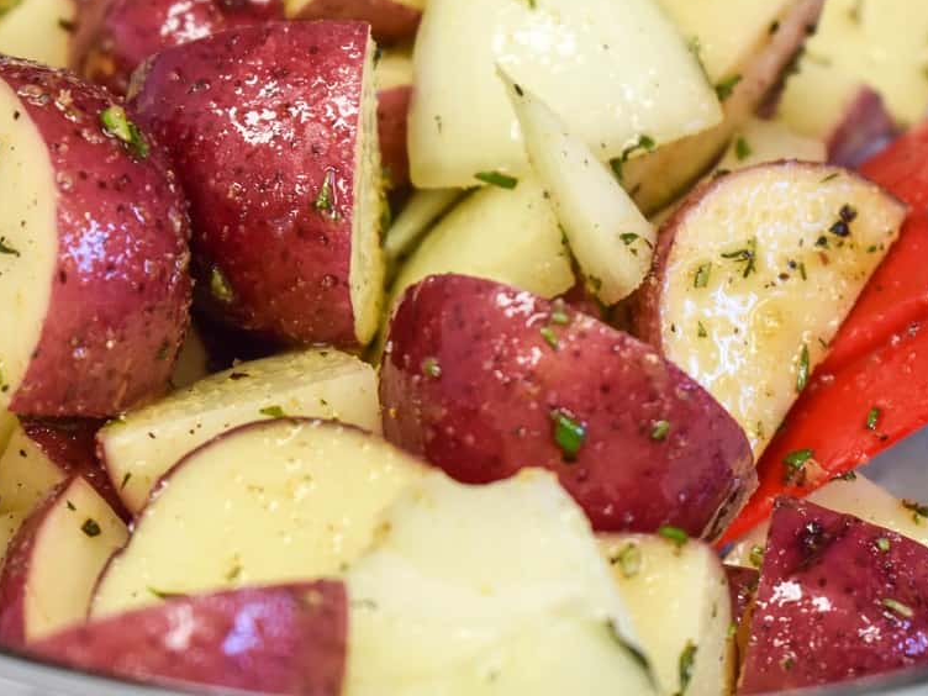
Give me the longest visible dimension of the red potato located at (x=558, y=407). I need it in cm.
=> roughly 4.8 centimeters
Depth to the red potato located at (x=558, y=407), please. I need it in cm.
=> roughly 25.5 centimeters
